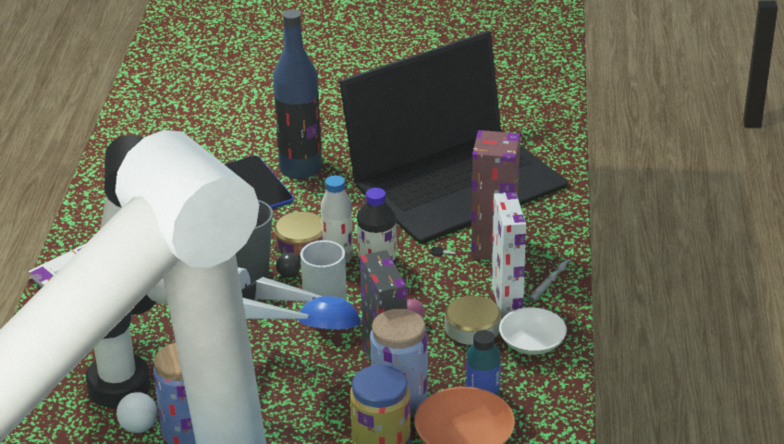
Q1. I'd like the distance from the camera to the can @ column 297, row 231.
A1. Around 8.6 feet.

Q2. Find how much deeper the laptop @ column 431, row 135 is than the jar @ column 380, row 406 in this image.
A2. Around 2.1 feet.

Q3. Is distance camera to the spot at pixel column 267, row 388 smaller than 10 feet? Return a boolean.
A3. True

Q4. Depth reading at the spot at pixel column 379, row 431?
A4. Around 7.2 feet.

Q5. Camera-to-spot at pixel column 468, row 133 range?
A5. Around 9.4 feet.

